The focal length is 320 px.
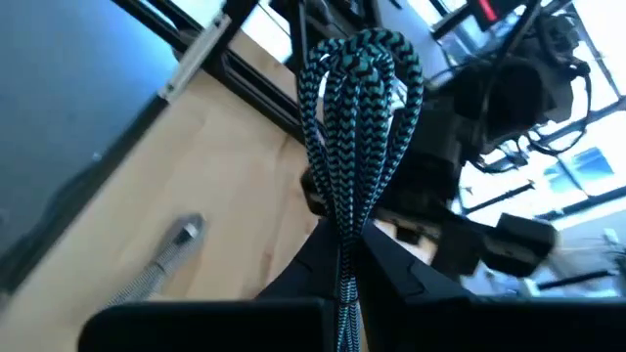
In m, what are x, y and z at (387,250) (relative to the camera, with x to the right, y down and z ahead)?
(0.017, 0.018, 0.078)

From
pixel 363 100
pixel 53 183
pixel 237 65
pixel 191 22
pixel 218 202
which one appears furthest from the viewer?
pixel 237 65

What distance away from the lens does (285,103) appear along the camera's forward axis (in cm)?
61.5

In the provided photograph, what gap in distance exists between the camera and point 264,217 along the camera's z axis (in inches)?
18.80

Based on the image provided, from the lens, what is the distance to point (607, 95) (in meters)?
3.449

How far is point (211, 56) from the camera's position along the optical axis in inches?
19.91

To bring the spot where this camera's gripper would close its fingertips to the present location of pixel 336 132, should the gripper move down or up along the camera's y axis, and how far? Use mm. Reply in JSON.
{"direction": "up", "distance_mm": 31}

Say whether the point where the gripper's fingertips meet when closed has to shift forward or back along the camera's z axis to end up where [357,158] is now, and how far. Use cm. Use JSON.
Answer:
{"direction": "back", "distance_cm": 2.0}

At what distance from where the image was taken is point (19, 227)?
28.2 cm

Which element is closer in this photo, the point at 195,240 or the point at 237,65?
the point at 195,240

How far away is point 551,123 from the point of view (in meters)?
0.230

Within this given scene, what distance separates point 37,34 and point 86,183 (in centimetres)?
19.9

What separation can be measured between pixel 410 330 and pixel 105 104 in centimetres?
45.3

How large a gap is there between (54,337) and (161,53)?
39.5cm

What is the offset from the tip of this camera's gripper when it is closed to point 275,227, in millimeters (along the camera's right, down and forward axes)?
(-77, 59, 373)

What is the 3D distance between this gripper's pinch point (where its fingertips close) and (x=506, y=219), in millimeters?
152

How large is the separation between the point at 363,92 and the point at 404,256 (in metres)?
0.044

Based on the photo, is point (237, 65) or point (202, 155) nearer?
point (202, 155)

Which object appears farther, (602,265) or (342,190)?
(602,265)

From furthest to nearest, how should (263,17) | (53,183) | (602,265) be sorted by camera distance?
1. (602,265)
2. (263,17)
3. (53,183)

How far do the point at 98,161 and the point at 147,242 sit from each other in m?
0.106

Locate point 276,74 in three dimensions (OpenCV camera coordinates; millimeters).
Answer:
(-88, -208, 649)

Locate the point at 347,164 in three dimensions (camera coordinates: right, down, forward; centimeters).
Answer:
(0.8, -0.3, 9.0)

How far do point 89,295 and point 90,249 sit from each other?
4.4cm

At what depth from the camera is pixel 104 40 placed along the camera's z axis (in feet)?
1.405

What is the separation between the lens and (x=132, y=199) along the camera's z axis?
0.359 meters

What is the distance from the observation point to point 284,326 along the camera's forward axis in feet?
0.114
